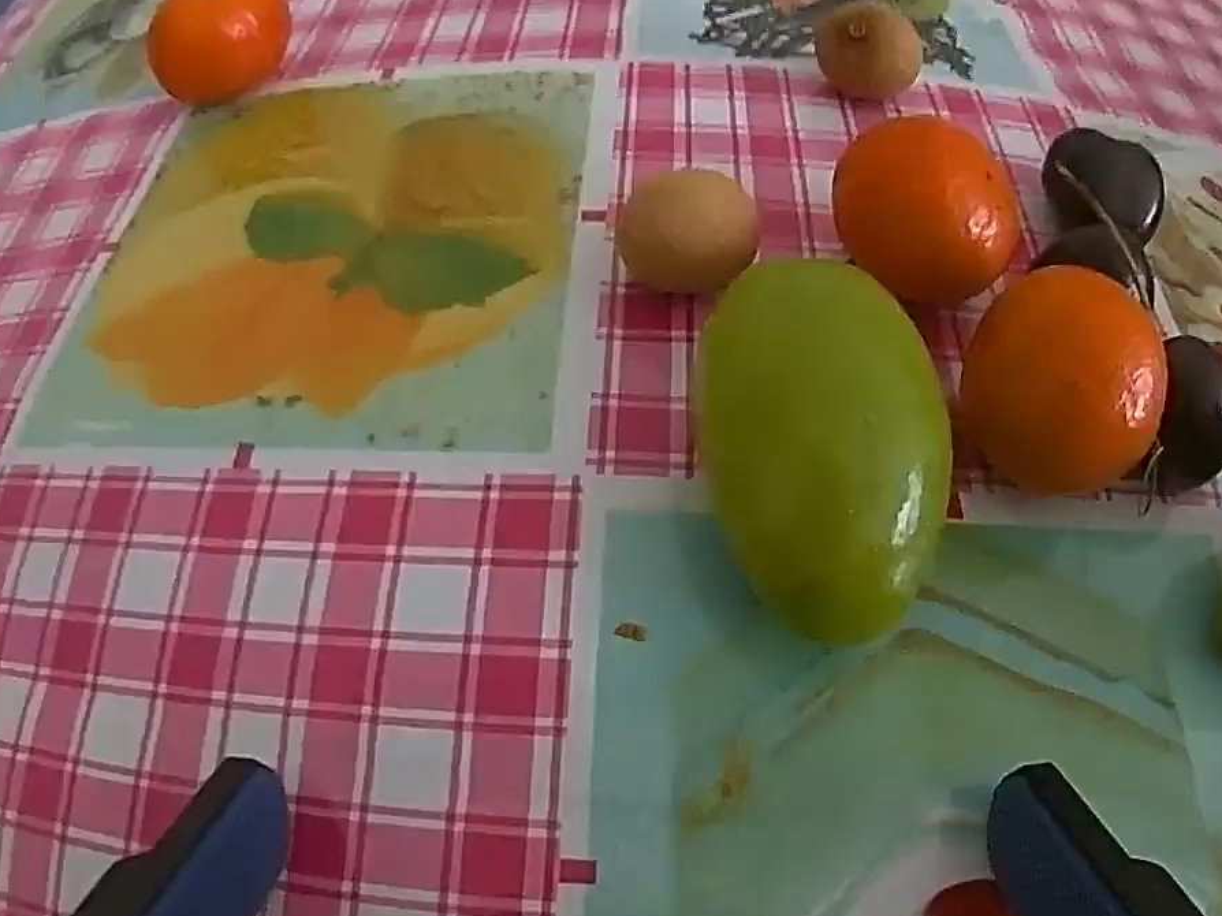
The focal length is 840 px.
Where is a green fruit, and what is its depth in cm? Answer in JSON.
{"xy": [823, 419], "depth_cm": 10.2}
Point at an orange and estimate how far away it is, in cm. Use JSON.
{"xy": [1066, 376], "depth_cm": 10.9}
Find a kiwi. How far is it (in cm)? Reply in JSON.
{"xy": [870, 55], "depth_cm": 16.3}
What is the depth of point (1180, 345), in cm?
11.7
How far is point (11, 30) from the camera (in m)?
0.234
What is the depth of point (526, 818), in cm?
10.8
